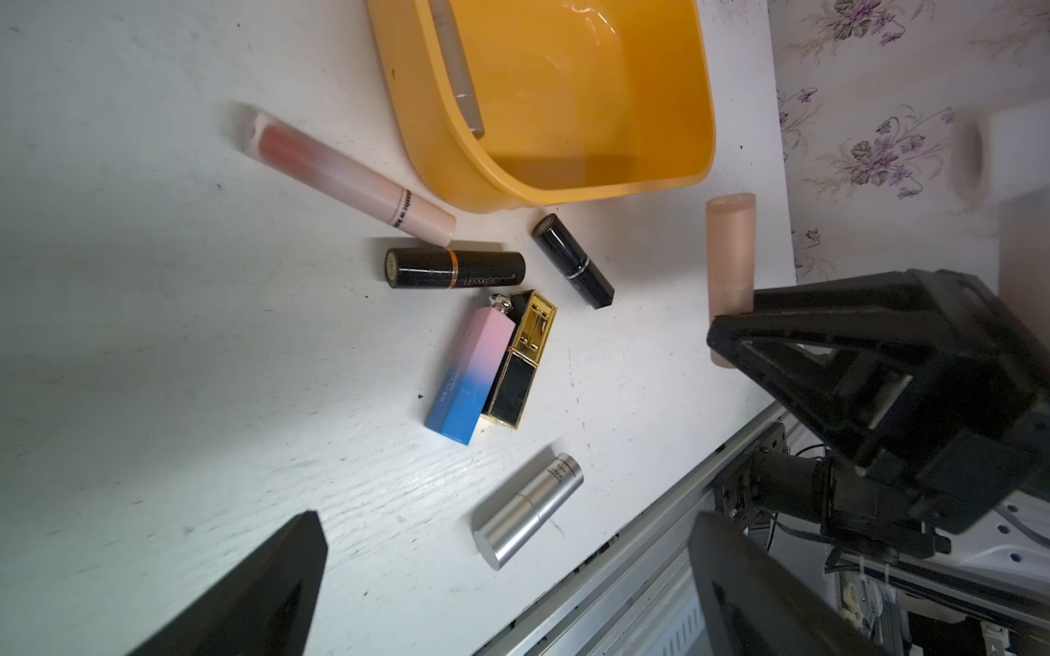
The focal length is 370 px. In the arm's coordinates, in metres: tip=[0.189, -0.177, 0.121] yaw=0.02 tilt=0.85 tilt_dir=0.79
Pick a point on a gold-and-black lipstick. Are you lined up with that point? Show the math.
Gold-and-black lipstick: pixel (519, 364)
Going straight down, the gripper lands at: (377, 449)
Error right in the image ~ 0.072 m
Error up in the image ~ 0.039 m
Image right, in the arm's axes = (cos(yaw), sin(yaw)) = (cos(0.02), sin(0.02)) = (1.000, 0.020)
Image up, in the arm's axes = (-sin(yaw), cos(yaw)) = (-0.020, 1.000)
Move = error right * image right + error up * image up = 0.072 * (1.000, 0.020) + 0.039 * (-0.020, 1.000) = (0.071, 0.040) m
Goal = tip + move = (0.189, -0.177) + (0.071, 0.040) = (0.260, -0.137) m
Length of the move = sqrt(0.071**2 + 0.040**2) = 0.081 m
Lined up (within 0.02 m)? 0.081 >= 0.02, so no
